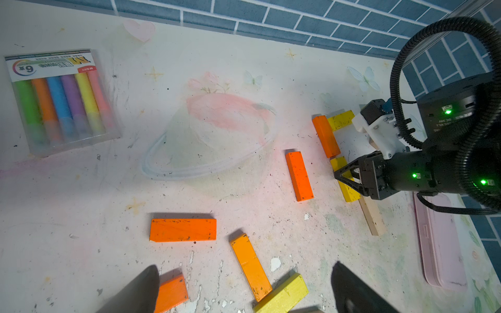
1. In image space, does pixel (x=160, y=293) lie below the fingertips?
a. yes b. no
a
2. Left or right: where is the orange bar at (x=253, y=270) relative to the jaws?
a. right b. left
a
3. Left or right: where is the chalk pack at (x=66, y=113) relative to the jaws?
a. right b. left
b
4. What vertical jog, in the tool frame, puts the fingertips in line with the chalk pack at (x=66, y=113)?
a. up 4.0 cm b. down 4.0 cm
a
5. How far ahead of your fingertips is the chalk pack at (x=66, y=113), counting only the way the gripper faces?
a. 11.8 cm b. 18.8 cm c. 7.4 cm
b
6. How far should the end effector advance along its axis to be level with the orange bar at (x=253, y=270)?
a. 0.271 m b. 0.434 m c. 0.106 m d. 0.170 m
c
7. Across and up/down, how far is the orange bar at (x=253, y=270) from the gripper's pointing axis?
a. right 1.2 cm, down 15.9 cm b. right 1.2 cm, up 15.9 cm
a
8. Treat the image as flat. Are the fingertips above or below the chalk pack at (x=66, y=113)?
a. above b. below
b
